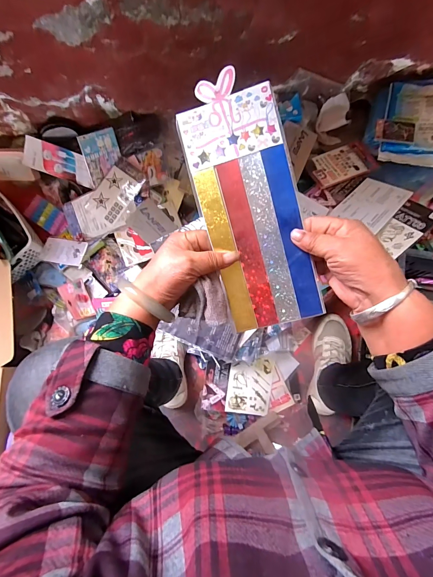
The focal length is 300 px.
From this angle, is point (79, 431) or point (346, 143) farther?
point (346, 143)

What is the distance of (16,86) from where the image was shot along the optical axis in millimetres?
681

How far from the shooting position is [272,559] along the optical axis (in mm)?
185

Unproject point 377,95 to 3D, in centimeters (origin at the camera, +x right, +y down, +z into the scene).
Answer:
(42.1, -50.4, 77.2)

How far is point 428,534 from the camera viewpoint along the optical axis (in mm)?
190

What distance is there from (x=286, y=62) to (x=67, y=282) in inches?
29.75

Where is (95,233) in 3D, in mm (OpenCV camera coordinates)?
(-324, -147, 792)

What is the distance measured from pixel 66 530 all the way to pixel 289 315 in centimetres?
26.8

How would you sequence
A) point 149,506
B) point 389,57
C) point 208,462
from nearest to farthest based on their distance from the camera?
point 149,506, point 208,462, point 389,57

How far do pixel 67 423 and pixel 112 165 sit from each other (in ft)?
2.32

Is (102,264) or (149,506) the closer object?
(149,506)

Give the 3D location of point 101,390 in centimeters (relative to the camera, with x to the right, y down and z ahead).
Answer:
(-10.9, 9.6, 27.9)

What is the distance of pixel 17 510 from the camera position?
0.21 metres

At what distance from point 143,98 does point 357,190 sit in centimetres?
58.1

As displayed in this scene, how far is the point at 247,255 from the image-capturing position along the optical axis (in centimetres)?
33.1

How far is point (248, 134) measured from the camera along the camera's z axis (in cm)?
31.2

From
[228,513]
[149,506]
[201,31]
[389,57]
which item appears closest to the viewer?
[228,513]

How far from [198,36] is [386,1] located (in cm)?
37.1

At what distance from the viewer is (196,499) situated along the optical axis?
8.99 inches

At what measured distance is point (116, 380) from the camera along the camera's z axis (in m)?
0.28

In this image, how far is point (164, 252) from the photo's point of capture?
0.32 meters

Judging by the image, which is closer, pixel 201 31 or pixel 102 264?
pixel 201 31

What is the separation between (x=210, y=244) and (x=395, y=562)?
0.29m
